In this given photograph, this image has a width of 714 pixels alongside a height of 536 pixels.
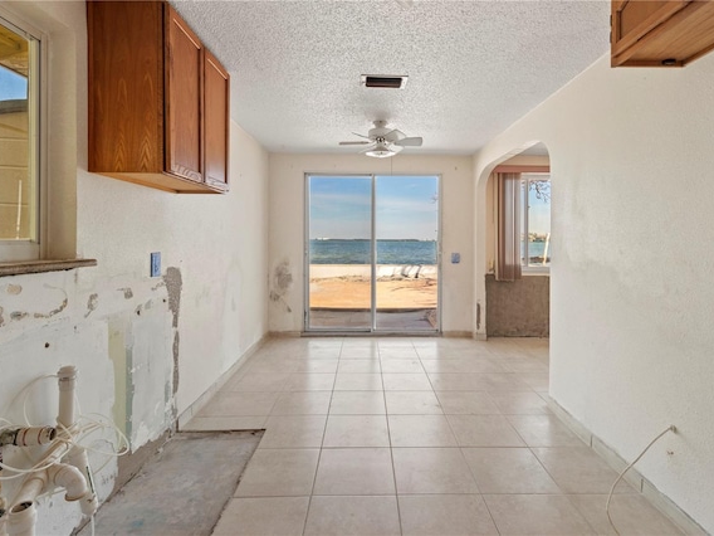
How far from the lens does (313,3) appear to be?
1.89 metres

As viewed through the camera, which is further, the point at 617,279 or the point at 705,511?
the point at 617,279

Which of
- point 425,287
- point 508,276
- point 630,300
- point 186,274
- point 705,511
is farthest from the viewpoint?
point 425,287

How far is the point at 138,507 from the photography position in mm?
1919

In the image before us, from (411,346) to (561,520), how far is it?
10.1ft

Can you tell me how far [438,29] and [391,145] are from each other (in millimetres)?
1616

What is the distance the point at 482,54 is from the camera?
2365mm

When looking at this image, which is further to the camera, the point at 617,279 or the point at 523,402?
the point at 523,402

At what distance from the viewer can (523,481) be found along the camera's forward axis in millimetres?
2074

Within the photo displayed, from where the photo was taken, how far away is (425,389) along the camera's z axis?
3.39 metres

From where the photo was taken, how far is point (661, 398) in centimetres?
185

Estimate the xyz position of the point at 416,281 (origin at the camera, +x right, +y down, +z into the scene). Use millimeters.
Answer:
(2240, 491, 14293)

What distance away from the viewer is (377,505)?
1.89 meters

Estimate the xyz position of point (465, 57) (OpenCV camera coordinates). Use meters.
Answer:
(0.68, -1.32, 2.40)

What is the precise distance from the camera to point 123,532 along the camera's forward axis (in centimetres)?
175

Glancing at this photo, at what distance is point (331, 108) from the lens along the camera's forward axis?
3.38 metres

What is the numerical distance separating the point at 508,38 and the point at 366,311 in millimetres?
7649

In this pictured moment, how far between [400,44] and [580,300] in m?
2.02

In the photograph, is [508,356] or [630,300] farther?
[508,356]

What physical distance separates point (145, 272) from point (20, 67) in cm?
109

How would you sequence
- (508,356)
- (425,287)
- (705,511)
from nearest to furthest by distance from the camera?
(705,511), (508,356), (425,287)

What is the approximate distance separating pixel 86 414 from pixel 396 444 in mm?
1690

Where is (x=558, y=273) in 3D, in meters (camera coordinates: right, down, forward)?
(1.55, 0.04, 2.91)
